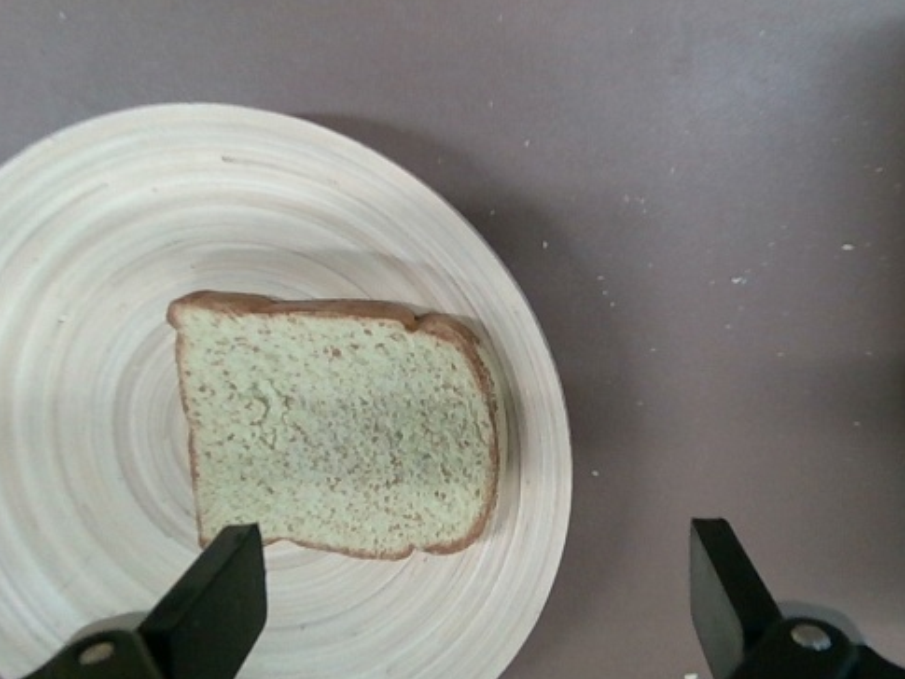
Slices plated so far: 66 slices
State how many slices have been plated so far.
66 slices
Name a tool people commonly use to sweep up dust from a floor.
A broom
how far do the fingers have to go forward to get to the bread @ <338, 428>
Use cm.
13.5
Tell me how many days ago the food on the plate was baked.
I can't tell from a photo when it was baked.
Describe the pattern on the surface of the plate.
It has pale, concentric rings that look like wood grain or brushed streaks.
Check whether the bread @ <338, 428> lies right of the TCP. Reply YES or NO.
NO
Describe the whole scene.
A slice of bread with a brown crust lies on a pale round plate, which is partly cut off at the left of the photo. The plate rests on a greyish-brown surface scattered with small light crumbs. Two black gripper fingers reach in from the bottom edge.
